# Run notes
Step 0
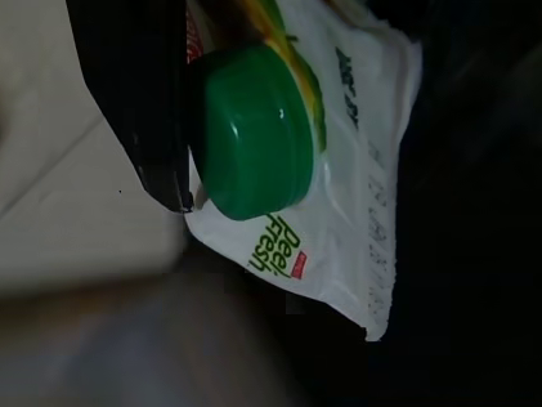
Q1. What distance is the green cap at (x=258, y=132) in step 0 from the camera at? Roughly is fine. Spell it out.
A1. seven centimetres

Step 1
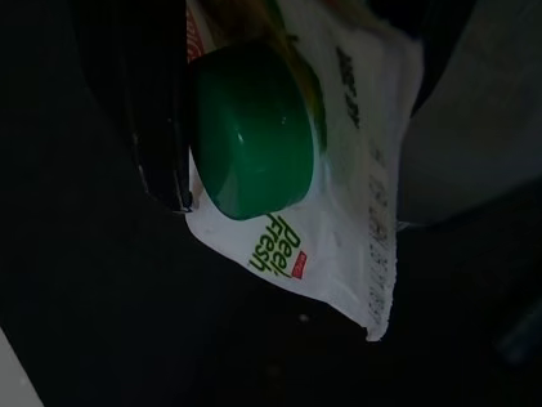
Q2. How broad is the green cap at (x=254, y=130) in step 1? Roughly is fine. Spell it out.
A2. two centimetres

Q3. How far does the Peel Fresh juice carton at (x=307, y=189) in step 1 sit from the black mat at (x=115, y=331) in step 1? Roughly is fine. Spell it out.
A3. sixty-two centimetres

